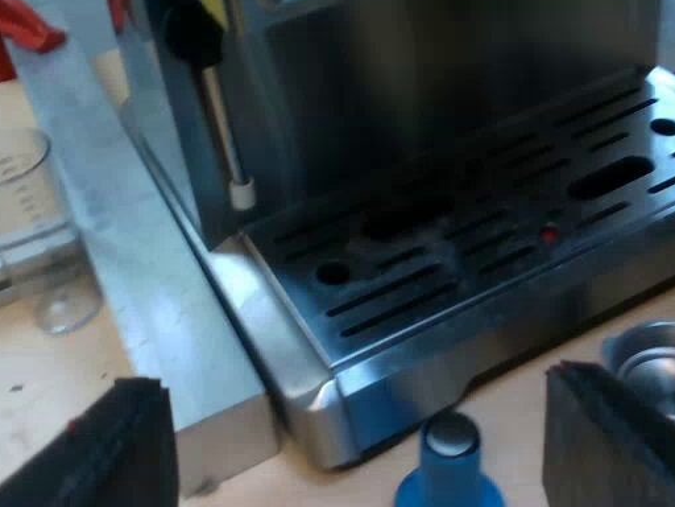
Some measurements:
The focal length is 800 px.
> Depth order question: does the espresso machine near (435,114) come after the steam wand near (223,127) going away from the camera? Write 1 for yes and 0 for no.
1
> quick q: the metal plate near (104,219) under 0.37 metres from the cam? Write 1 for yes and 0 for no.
0
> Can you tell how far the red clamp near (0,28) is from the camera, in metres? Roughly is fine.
0.64 metres.
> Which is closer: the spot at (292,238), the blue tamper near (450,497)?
The blue tamper near (450,497).
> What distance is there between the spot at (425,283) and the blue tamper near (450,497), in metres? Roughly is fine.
0.11 metres.
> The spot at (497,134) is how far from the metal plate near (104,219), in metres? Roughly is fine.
0.24 metres.
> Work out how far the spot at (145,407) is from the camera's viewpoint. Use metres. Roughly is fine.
0.10 metres.
